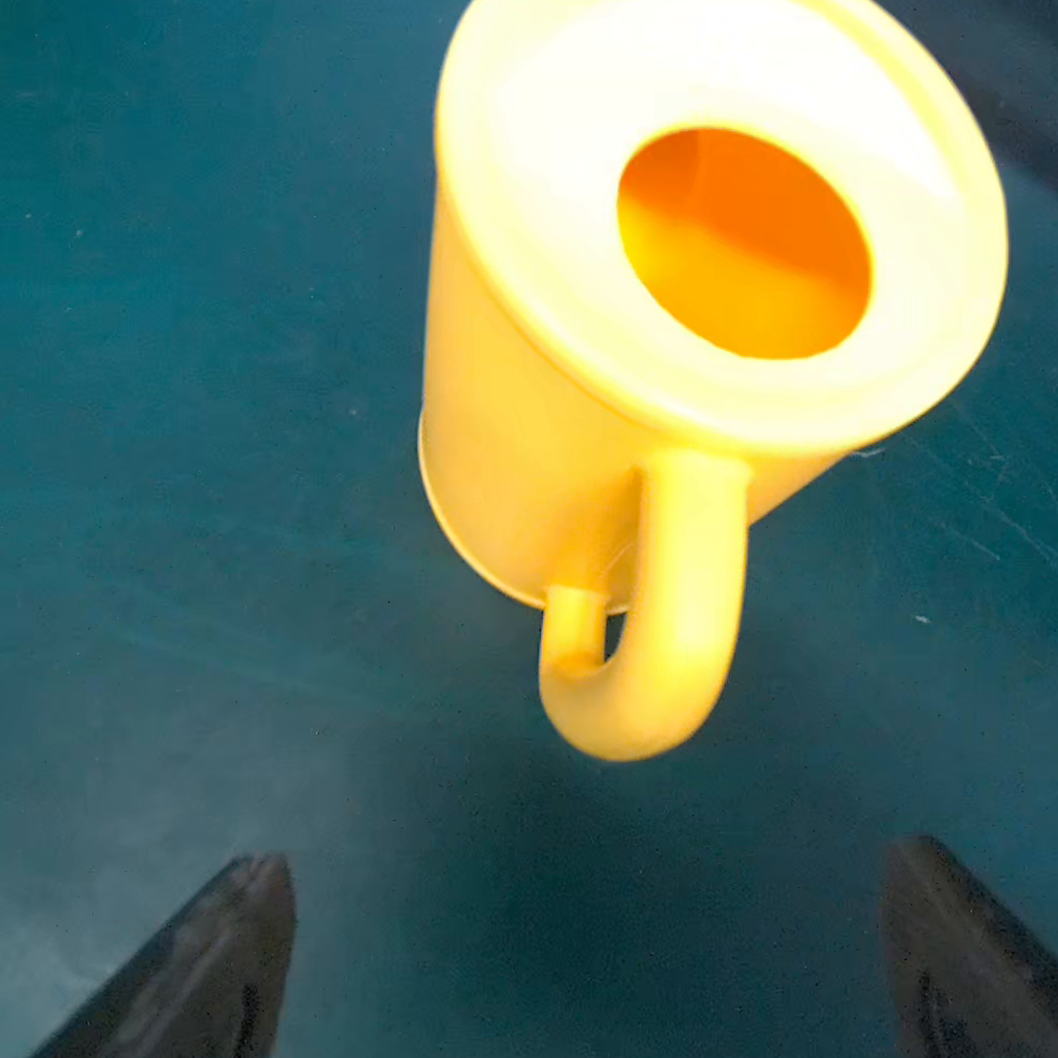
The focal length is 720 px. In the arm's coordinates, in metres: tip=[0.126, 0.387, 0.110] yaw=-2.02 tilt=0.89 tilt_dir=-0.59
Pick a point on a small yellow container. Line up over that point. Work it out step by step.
Small yellow container: pixel (603, 402)
Where the gripper would land: (505, 879)
Gap right in the image ≈ 0.000 m
Gap up in the image ≈ 0.064 m
Image right, in the arm's axes = (cos(yaw), sin(yaw)) = (cos(-2.02), sin(-2.02)) = (-0.434, -0.901)
Image up, in the arm's axes = (-sin(yaw), cos(yaw)) = (0.901, -0.434)
Move = gap right · image right + gap up · image up = 0.000 · (-0.434, -0.901) + 0.064 · (0.901, -0.434) = (0.058, -0.028) m
Goal = tip + move = (0.126, 0.387) + (0.058, -0.028) = (0.184, 0.359) m
Distance to move = √(0.058² + (-0.028)²) = 0.064 m
Lined up before moving (within 0.02 m)? 0.064 ≥ 0.02, so no
